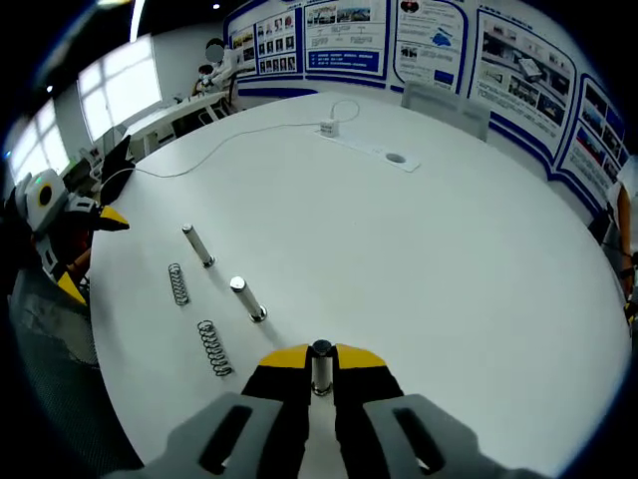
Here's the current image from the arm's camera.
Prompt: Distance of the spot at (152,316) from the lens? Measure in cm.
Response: 16.7 centimetres

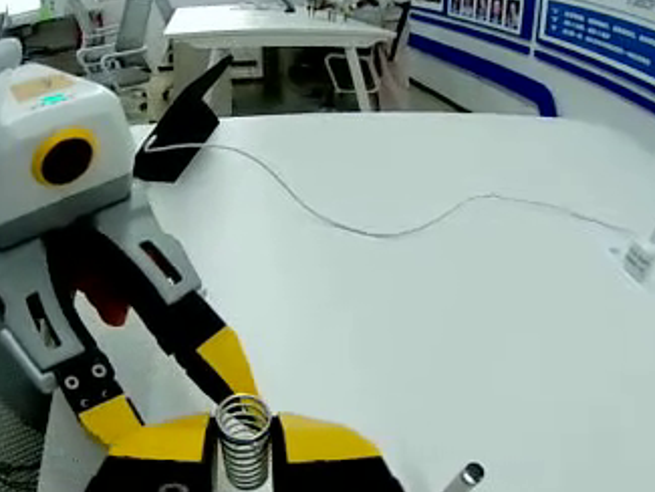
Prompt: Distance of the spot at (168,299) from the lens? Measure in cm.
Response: 17.3 centimetres

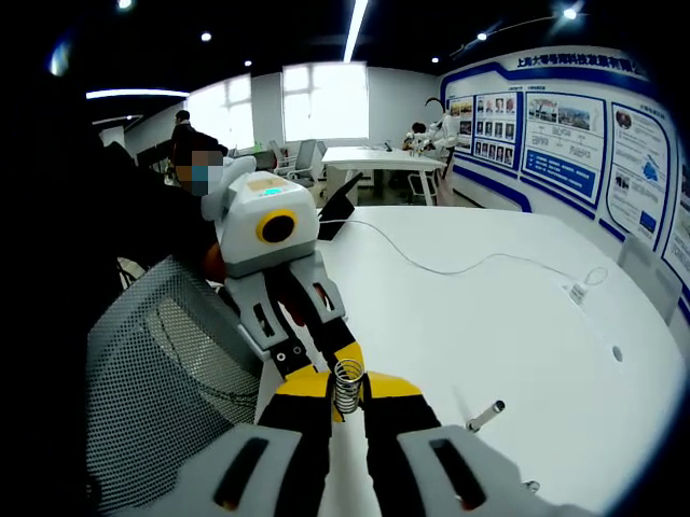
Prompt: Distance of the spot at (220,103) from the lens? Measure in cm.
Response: 321.2 centimetres

